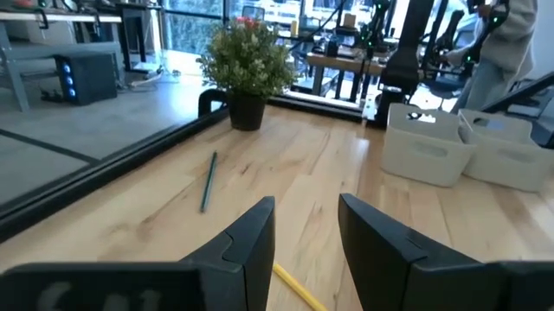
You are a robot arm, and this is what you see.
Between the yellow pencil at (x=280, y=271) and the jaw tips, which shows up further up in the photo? the jaw tips
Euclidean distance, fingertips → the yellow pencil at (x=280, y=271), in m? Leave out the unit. 0.196
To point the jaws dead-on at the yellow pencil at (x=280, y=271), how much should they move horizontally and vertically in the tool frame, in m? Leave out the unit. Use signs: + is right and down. (-0.010, 0.148)
